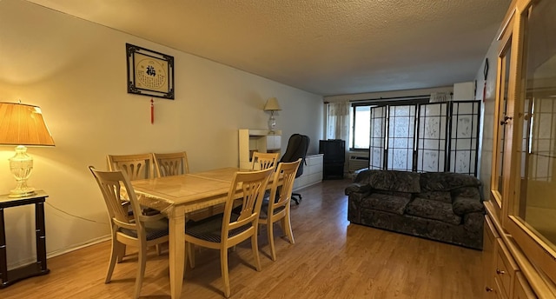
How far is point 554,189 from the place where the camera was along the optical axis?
84cm

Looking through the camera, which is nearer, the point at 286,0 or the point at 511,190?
the point at 511,190

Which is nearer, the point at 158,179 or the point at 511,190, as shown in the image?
the point at 511,190

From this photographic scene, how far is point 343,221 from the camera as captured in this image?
355 centimetres

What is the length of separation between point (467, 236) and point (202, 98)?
373 cm

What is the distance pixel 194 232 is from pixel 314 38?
7.81ft

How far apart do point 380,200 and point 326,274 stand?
1.45 m

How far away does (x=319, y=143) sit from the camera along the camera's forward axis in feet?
23.2

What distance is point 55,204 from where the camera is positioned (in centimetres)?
248

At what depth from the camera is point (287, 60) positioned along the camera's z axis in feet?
12.5

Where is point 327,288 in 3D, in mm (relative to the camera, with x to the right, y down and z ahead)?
(386, 1090, 2014)

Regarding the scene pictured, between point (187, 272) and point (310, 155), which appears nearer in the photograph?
point (187, 272)

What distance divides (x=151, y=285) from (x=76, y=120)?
1.79m

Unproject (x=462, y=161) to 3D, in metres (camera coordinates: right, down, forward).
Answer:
(2.66, 0.17, 3.69)

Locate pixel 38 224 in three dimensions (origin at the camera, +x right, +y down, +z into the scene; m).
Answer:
(-1.96, 0.61, 2.09)

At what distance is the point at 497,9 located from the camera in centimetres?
219

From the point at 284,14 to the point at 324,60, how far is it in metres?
1.56

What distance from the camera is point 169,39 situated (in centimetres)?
305

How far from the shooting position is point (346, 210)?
13.3 feet

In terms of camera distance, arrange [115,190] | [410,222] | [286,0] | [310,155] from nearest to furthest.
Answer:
[115,190], [286,0], [410,222], [310,155]

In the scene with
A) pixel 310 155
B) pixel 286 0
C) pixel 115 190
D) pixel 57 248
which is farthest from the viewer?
pixel 310 155

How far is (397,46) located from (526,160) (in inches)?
102

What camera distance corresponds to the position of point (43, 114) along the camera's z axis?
92.8 inches
